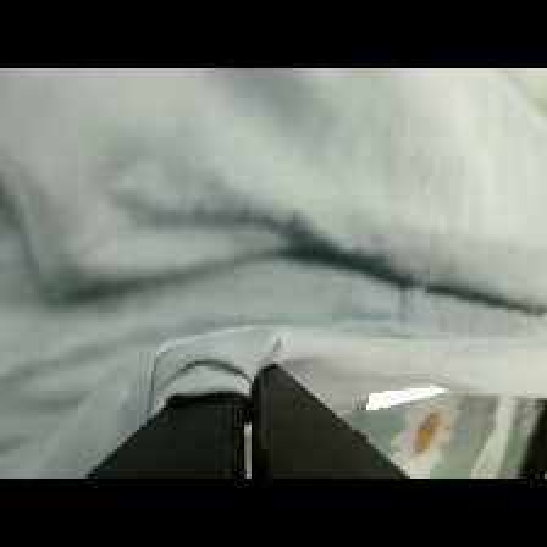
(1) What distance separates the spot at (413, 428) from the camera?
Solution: 47.9 cm
